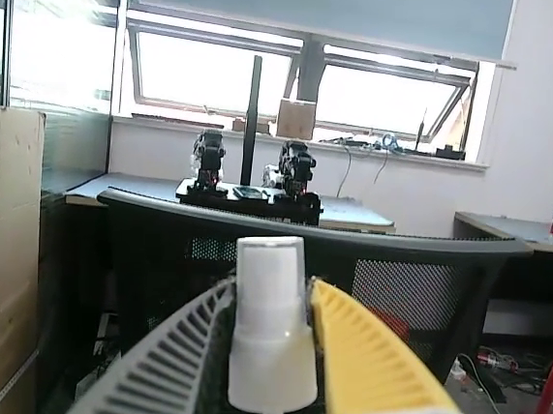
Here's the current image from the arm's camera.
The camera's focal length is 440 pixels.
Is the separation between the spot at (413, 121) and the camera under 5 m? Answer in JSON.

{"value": true}

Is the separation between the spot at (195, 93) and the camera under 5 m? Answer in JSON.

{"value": true}

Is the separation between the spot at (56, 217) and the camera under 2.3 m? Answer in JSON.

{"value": true}

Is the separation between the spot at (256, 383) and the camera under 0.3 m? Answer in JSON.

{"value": true}

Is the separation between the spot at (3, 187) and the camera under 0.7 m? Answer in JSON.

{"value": false}

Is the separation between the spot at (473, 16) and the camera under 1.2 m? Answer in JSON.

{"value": false}

